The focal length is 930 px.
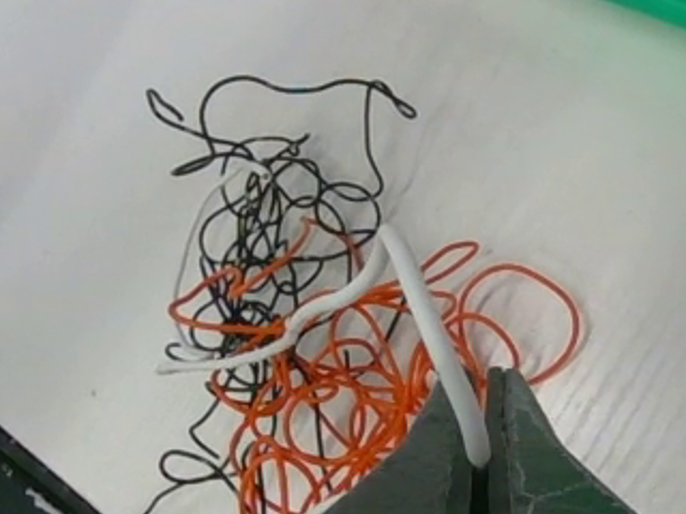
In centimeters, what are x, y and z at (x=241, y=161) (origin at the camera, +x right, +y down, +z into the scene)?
(-3.8, -3.7, 37.4)

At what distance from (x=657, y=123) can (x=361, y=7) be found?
0.13 m

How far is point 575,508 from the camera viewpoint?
0.09m

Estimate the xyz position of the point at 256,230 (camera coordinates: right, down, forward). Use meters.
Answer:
(-0.031, -0.010, 0.359)

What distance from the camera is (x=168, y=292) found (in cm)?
37.2

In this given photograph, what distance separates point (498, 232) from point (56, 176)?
206 mm

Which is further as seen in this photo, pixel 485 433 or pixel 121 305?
pixel 121 305

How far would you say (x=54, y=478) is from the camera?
14.65 inches

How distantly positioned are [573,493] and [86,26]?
1.302ft

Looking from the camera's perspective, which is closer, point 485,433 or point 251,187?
point 485,433

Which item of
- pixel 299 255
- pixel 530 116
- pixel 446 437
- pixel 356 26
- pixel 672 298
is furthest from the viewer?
pixel 356 26

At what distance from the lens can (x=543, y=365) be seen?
11.41 inches

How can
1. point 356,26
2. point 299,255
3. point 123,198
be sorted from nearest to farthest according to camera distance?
point 299,255, point 356,26, point 123,198

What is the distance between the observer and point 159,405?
359 millimetres

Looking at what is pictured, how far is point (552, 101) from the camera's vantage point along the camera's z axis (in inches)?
12.45

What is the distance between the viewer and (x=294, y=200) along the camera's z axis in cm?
35.4

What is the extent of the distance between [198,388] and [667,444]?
173mm

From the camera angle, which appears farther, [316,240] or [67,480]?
[67,480]

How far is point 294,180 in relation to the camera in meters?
0.36

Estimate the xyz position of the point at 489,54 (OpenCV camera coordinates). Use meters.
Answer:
(0.054, -0.073, 0.334)

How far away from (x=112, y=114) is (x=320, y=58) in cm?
10.1

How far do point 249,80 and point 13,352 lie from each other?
0.15 metres

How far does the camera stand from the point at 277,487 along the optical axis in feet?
1.06
